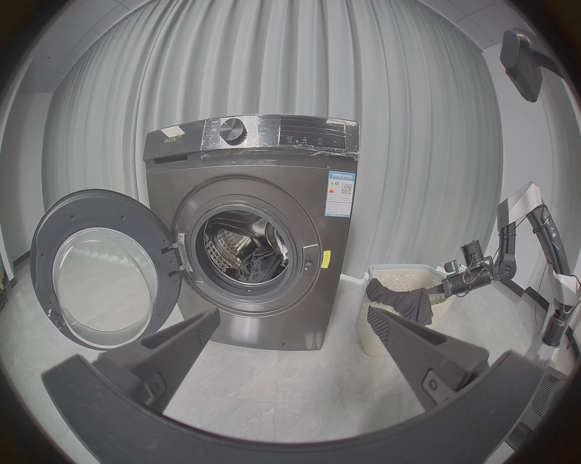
### 0.2 m: is the spot at pixel 196,307 farther than that from the camera?
yes

### 0.8 m: is the spot at pixel 412,301 farther than that from the camera?
no

### 0.6 m: is the spot at pixel 243,117 farther than that from the camera?
no

### 0.35 m: is the spot at pixel 242,236 farther than that from the camera?
yes

### 0.5 m: is the spot at pixel 341,124 farther than that from the camera?
no

### 0.5 m: is the spot at pixel 414,109 farther than that from the camera?
yes

